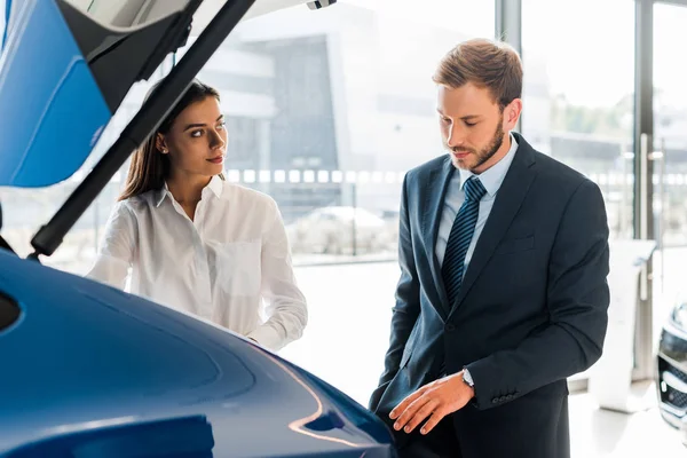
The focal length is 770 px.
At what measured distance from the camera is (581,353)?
135 centimetres

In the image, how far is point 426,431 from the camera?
1.12 metres

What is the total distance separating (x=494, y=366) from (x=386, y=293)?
3262 millimetres

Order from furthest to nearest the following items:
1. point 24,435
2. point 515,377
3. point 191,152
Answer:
point 191,152
point 515,377
point 24,435

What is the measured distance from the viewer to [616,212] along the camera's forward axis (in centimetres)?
543

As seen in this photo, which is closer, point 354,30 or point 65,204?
point 65,204

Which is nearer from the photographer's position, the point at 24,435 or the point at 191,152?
the point at 24,435

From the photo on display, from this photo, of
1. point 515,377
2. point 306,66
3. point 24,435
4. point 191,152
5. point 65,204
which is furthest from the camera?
point 306,66

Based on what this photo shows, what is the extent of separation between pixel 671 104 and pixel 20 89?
5.62m

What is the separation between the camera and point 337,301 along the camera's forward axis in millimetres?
4273

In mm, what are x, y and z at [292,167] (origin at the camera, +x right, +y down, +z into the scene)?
(-265, -319, 3984)

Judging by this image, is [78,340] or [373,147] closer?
[78,340]

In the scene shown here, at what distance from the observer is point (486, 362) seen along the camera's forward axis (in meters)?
1.29

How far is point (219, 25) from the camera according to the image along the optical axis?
736mm

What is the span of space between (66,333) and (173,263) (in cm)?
99

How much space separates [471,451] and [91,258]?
2.36 m

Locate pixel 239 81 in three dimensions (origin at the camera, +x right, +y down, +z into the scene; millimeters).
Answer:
(-505, -717, 3730)

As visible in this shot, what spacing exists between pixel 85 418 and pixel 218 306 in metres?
1.02

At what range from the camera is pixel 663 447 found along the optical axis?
3.97 metres

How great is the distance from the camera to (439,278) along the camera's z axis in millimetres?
1450

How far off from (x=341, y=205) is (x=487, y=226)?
2.80m

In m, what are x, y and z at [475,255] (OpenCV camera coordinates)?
(0.24, 0.05, 1.38)

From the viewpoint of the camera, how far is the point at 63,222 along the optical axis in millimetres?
741
